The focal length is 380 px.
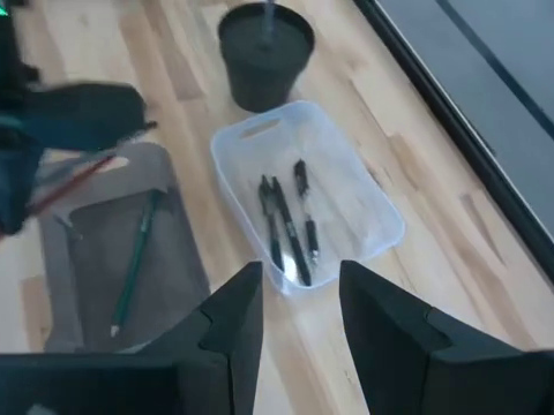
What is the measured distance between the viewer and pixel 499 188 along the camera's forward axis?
0.508 m

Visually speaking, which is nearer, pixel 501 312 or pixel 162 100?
pixel 501 312

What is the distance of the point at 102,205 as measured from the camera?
0.427 m

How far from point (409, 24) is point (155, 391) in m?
2.380

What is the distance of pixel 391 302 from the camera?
0.257 ft

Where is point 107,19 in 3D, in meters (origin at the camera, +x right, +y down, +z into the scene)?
(-0.260, -0.290, 0.563)

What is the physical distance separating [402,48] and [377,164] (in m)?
0.225

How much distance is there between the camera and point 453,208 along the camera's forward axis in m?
0.498

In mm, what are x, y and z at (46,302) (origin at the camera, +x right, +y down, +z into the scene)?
(-236, 98, 373)

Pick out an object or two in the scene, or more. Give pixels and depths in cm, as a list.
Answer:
- green pencil (135,263): 39.8 cm

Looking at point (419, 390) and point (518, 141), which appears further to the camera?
point (518, 141)

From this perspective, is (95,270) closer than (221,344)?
No

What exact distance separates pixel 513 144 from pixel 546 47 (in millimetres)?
810

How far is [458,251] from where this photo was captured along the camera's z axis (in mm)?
470

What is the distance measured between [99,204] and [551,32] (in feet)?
8.899

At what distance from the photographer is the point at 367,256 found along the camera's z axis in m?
0.434

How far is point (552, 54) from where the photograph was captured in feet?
6.936

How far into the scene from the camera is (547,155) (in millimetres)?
1777
